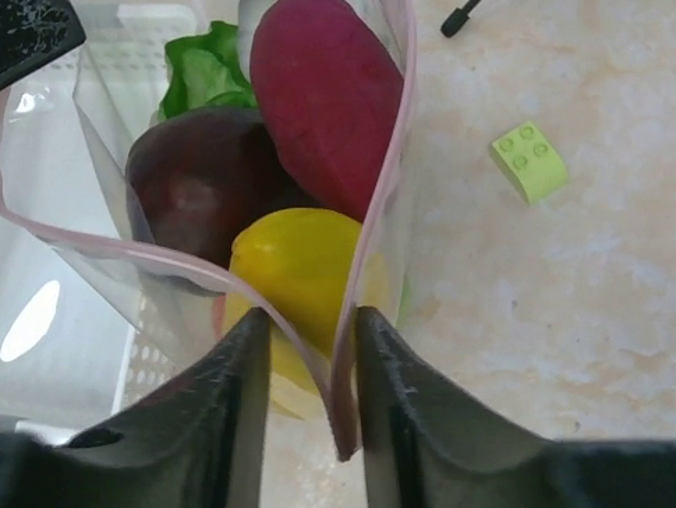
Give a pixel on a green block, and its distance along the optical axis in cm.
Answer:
(528,162), 40.6 cm

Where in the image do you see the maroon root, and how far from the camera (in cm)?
[326, 92], 17.9 cm

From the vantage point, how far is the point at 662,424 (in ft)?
1.221

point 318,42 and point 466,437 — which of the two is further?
point 318,42

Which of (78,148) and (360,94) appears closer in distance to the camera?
(360,94)

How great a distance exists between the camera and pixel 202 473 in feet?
0.219

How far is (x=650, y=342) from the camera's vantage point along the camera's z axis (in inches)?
15.15

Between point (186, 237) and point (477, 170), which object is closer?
point (186, 237)

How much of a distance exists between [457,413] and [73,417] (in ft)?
1.335

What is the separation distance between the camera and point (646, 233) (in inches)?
15.83

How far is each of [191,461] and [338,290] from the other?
88 millimetres

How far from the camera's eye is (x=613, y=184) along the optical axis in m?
0.414

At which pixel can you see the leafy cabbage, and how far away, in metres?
(205, 71), 0.248 metres

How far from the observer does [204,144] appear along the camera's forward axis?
7.58 inches

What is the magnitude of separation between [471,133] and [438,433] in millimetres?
389

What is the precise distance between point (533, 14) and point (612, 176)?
0.142 meters

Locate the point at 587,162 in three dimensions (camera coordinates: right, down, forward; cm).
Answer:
(17.4, -6.4, 42.1)

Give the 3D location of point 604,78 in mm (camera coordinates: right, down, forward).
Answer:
(193, -127, 434)

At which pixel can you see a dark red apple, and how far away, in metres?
(205, 176), 0.188 metres

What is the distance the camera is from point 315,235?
0.516 ft

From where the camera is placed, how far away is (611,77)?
43.3 cm
